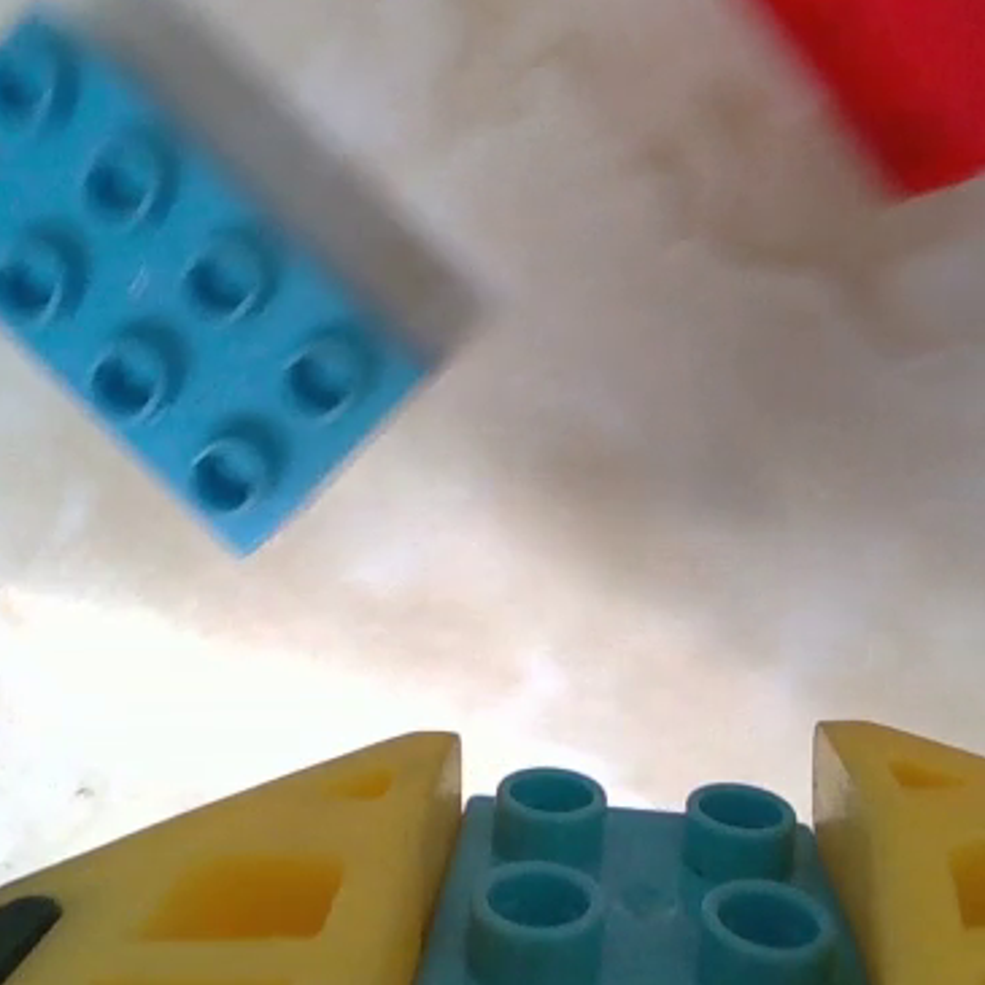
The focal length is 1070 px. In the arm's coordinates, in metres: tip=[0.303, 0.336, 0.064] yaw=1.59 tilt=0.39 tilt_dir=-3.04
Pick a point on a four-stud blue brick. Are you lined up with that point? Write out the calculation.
Four-stud blue brick: pixel (643, 897)
Where the gripper would land: (609, 782)
Gap right in the picture ≈ 0.003 m
Gap up in the picture ≈ -0.001 m
Picture right, in the arm's axes = (cos(yaw), sin(yaw)) = (cos(1.59), sin(1.59)) = (-0.019, 1.000)
Picture up, in the arm's axes = (-sin(yaw), cos(yaw)) = (-1.000, -0.019)
Move = gap right * picture right + gap up * picture up = 0.003 * (-0.019, 1.000) + (-0.001) * (-1.000, -0.019) = (0.001, 0.003) m
New position = tip + move = (0.303, 0.336) + (0.001, 0.003) = (0.304, 0.339) m
Length of the move = sqrt(0.001^2 + 0.003^2) = 0.003 m
Lined up (within 0.02 m)? 0.003 < 0.02, so yes
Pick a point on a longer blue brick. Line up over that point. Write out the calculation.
Longer blue brick: pixel (174, 287)
Where the gripper would land: (609, 782)
Gap right in the picture ≈ -0.051 m
Gap up in the picture ≈ 0.045 m
Picture right, in the arm's axes = (cos(yaw), sin(yaw)) = (cos(1.59), sin(1.59)) = (-0.019, 1.000)
Picture up, in the arm's axes = (-sin(yaw), cos(yaw)) = (-1.000, -0.019)
Move = gap right * picture right + gap up * picture up = -0.051 * (-0.019, 1.000) + 0.045 * (-1.000, -0.019) = (-0.044, -0.052) m
New position = tip + move = (0.303, 0.336) + (-0.044, -0.052) = (0.259, 0.284) m
Length of the move = sqrt((-0.044)^2 + (-0.052)^2) = 0.068 m
Already lined up (within 0.02 m)? 0.068 >= 0.02, so no
